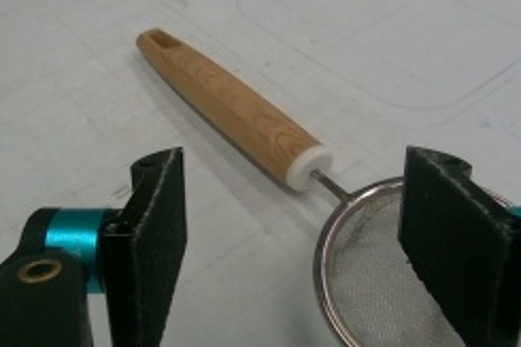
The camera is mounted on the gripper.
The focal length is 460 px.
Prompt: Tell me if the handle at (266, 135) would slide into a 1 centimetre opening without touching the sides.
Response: no

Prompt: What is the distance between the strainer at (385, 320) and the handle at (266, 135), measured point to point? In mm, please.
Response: 73 millimetres

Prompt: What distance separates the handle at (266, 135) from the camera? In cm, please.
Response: 16.8 centimetres

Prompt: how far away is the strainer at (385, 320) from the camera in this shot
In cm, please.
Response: 14.0 centimetres

